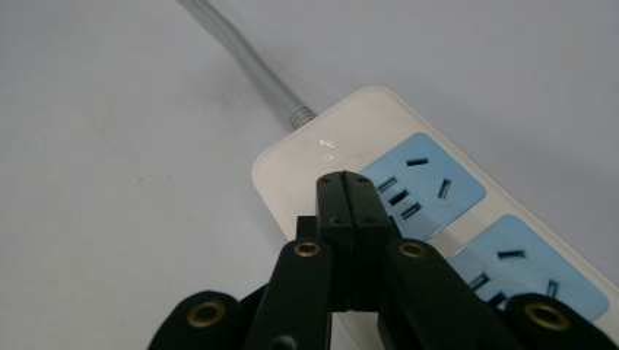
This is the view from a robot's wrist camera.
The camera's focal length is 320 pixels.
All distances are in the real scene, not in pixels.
distance from the spot at (513, 129) to the spot at (316, 91) is roughly 0.10 m
When the white power strip seen at (438, 203) and the spot at (387, 273) are compared by distance to the camera, the closer is the spot at (387, 273).
The straight-line distance between the white power strip seen at (438, 203) and the spot at (583, 190) is 0.07 m.
